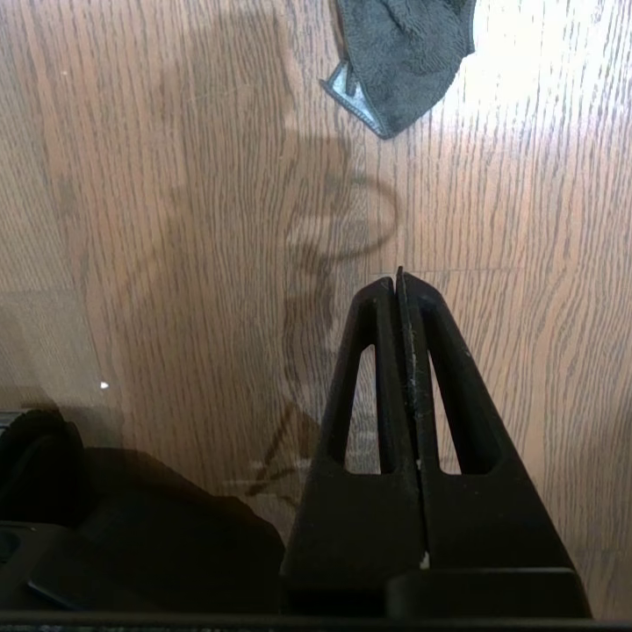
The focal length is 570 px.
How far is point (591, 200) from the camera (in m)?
0.439
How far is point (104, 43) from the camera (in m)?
0.407
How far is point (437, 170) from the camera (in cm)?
43.4
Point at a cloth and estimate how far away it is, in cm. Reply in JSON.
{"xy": [402, 53], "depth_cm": 35.9}
